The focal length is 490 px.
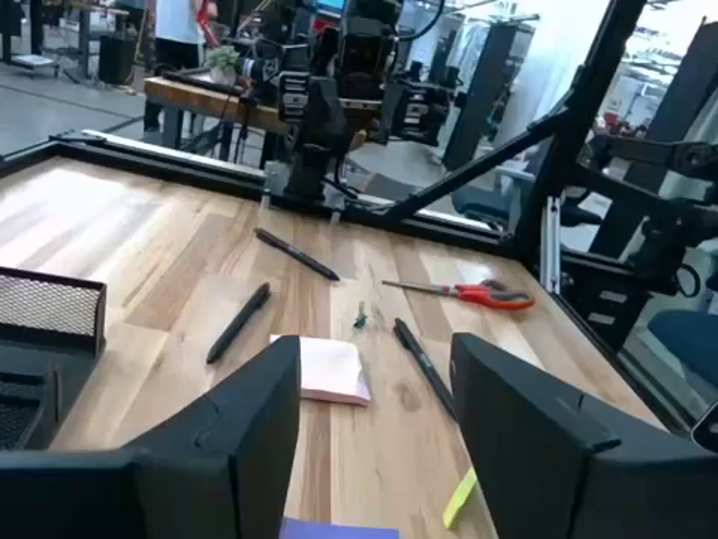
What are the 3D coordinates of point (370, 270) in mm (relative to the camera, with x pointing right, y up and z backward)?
(13, -1, -607)

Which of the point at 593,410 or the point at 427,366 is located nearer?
the point at 593,410

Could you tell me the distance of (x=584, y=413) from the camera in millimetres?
69

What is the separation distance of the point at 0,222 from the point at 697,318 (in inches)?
82.00

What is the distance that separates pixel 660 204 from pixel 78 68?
592.4cm

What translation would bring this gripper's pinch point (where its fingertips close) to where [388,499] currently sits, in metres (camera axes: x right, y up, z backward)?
(0.012, -0.120, -0.183)

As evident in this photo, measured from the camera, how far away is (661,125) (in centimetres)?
289.2

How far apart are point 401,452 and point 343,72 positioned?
0.447m

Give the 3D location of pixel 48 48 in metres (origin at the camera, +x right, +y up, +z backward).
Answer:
(-3.364, 2.392, -5.077)

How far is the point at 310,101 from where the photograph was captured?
0.650m

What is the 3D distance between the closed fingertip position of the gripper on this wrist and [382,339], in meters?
0.359

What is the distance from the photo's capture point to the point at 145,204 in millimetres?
615

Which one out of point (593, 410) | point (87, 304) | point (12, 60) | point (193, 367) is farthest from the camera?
point (12, 60)

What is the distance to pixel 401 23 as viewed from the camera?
596 mm

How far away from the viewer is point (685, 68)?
277.6 cm

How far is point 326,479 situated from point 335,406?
0.069 m

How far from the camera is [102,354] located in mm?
340

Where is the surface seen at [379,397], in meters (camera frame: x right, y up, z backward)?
(0.015, -0.101, -0.382)

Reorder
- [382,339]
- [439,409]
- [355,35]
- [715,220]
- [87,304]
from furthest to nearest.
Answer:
[715,220]
[355,35]
[382,339]
[439,409]
[87,304]

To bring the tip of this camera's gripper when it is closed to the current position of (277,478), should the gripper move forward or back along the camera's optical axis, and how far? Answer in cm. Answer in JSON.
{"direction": "back", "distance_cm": 3.2}

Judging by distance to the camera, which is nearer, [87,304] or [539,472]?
[539,472]

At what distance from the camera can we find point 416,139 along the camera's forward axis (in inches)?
22.84

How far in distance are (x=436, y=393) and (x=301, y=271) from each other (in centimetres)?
22.2

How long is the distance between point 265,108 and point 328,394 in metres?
1.518

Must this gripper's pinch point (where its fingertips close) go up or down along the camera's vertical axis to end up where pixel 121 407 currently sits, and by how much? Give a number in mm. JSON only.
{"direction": "down", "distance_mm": 68}

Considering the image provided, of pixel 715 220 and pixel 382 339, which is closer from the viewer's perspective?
pixel 382 339

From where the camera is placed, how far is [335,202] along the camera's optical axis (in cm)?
74.5
